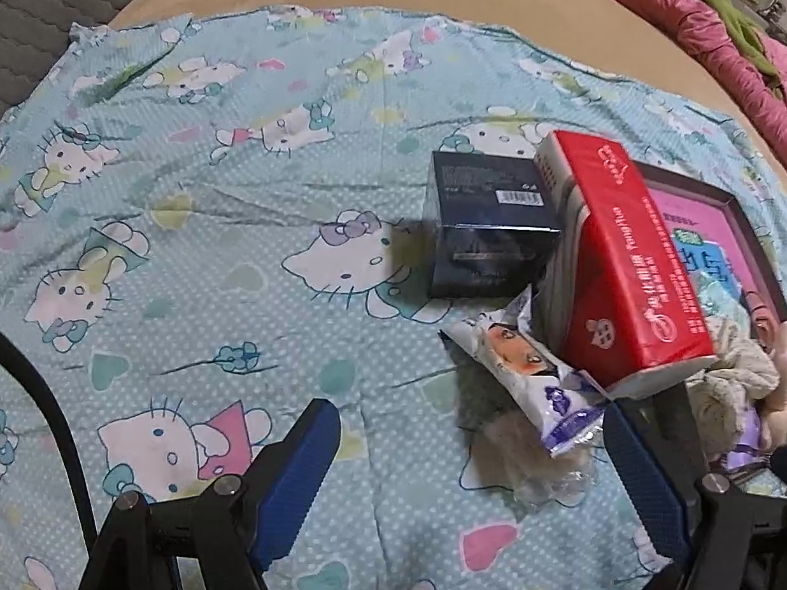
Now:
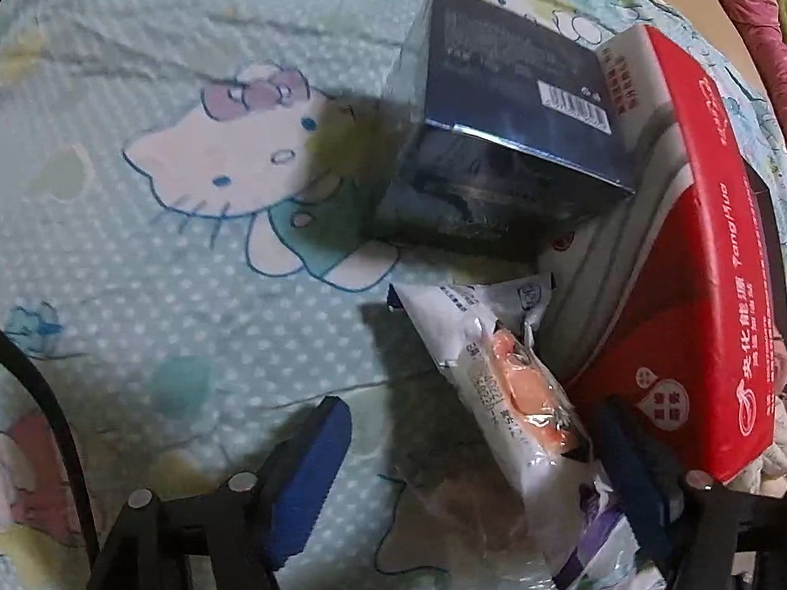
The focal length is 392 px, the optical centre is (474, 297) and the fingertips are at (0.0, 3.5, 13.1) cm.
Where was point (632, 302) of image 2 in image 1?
[577, 288]
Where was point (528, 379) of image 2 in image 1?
[513, 345]
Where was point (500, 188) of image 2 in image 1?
[492, 251]
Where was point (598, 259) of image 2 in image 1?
[558, 274]
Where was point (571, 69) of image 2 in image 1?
[515, 176]
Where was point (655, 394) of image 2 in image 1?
[597, 331]
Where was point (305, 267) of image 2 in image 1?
[400, 313]
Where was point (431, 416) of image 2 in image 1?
[484, 387]
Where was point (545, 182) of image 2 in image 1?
[513, 241]
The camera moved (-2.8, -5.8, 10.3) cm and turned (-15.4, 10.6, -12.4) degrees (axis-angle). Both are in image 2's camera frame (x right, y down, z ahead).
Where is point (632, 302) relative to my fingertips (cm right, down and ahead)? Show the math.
In image 1: (577, 288)
Lens distortion: small
Without the rotation = (577, 288) rotated by (15.4, -10.6, 12.4) degrees = (516, 197)
Parallax in x = 516 - 632 = -116 px
Pixels from centre = 516 - 474 = 42 px
Depth = (focal length * move right - pixels from centre * move ahead) / parallax = (392 * (-2.8) - 42 * 10.3) / (-116) = (-1097.6 - 432.6) / (-116) = -1530.2 / (-116) = 13.2 cm
Right of the camera: about 5.6 cm
Down from the camera: about 0.1 cm
From the fingertips = (right, down, depth) - fingertips = (5.6, 0.1, 13.2) - (0.0, 3.5, 13.1) = (5.6, -3.4, 0.1) cm
Between the fingers? no
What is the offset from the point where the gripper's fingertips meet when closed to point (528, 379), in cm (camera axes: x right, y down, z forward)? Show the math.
In image 1: (513, 345)
Lens distortion: small
Without the rotation = (513, 345) rotated by (15.4, -10.6, 12.4) degrees = (441, 239)
Parallax in y = 239 - 379 = -140 px
Pixels from centre = 239 - 297 = -58 px
Depth = (focal length * move down - pixels from centre * move ahead) / parallax = (392 * (-5.8) - (-58) * 10.3) / (-140) = (-2273.6 - (-597.4)) / (-140) = -1676.2 / (-140) = 12.0 cm
Right of the camera = (x - centre x) * depth / focal length = (528 - 474) * 12.0 / 392 = 1.7 cm
Down from the camera = (y - centre y) * depth / focal length = (379 - 297) * 12.0 / 392 = 2.5 cm
From the fingertips = (right, down, depth) - fingertips = (1.7, 2.5, 12.0) - (0.0, 3.5, 13.1) = (1.7, -1.0, -1.1) cm
Between the fingers? maybe
